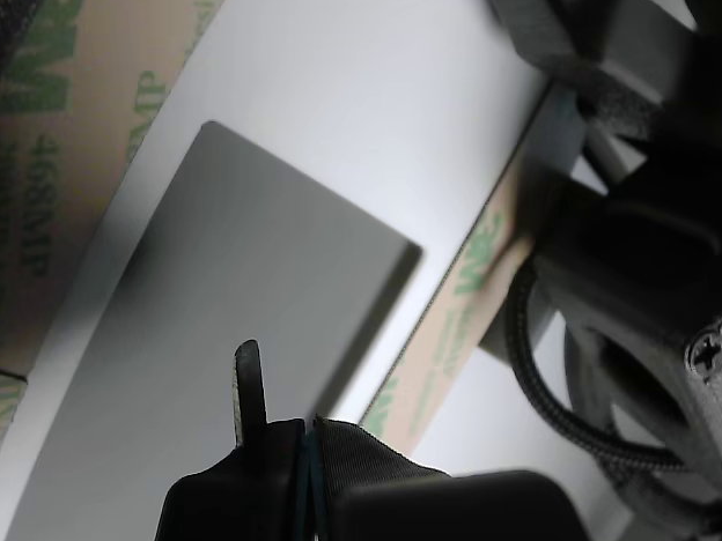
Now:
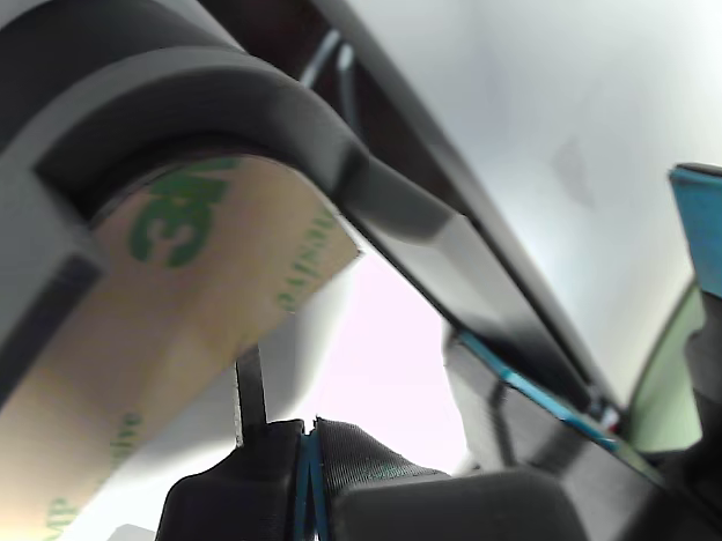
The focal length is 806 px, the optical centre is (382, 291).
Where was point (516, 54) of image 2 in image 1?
out of view
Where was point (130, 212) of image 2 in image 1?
out of view
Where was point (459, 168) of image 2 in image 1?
out of view
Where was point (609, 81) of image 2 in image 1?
out of view
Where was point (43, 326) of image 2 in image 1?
out of view
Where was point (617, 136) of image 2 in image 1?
out of view
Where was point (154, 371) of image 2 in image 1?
out of view
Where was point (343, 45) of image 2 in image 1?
out of view
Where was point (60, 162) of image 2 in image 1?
out of view
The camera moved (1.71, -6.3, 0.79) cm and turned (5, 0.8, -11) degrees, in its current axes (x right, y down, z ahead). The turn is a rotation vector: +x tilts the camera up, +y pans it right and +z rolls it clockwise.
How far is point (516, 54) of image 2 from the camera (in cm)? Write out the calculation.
Same point in image 1: out of view, so can't triangulate
Depth ≈ 27.8 cm
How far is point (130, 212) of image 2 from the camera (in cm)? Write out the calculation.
Same point in image 1: out of view, so can't triangulate
Depth ≈ 9.4 cm
